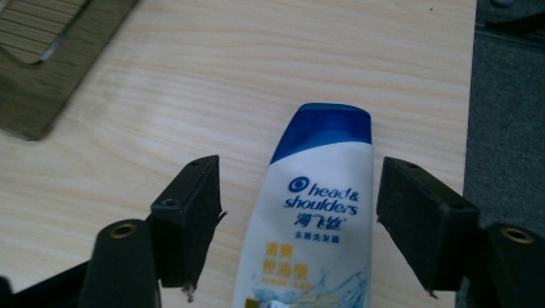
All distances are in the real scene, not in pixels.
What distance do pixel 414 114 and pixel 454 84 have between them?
0.127 ft

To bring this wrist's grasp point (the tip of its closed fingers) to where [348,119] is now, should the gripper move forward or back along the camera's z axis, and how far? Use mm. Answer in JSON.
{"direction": "forward", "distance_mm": 32}

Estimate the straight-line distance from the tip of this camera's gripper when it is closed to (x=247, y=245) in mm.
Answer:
41

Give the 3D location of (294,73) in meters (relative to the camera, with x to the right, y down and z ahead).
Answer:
(0.016, -0.055, 0.193)

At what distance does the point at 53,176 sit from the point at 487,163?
100.4cm

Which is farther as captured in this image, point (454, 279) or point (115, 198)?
point (115, 198)

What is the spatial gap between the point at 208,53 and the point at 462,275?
19.2 centimetres

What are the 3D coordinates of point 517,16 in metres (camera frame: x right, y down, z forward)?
(0.881, -0.496, 1.000)

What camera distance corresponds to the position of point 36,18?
0.21 m

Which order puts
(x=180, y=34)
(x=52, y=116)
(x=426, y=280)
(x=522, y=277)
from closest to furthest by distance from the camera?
(x=522, y=277)
(x=426, y=280)
(x=52, y=116)
(x=180, y=34)

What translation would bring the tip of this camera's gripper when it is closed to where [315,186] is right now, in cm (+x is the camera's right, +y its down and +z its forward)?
(1.1, 0.9, 1.6)

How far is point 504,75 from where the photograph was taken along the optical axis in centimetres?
92.1

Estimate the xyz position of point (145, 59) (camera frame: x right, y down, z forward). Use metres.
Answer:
(-0.091, -0.068, 0.201)

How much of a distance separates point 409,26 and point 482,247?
192 millimetres

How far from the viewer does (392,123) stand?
17.8cm

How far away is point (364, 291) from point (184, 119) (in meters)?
0.14

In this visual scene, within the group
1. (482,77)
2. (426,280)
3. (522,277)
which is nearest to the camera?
(522,277)

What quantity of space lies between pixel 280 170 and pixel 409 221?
6.6 centimetres

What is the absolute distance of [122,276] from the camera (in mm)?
51

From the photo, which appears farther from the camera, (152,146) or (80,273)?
(152,146)

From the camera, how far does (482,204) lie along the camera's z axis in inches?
30.50

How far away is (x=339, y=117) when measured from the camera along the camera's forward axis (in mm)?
146

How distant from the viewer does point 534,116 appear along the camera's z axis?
2.840ft

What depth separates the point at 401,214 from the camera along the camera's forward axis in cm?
8.6

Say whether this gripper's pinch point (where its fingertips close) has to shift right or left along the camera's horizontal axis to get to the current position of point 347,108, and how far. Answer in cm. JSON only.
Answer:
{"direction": "right", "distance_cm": 3.2}

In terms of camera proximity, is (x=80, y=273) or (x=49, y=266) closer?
(x=80, y=273)

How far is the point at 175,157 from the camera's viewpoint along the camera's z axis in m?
0.17
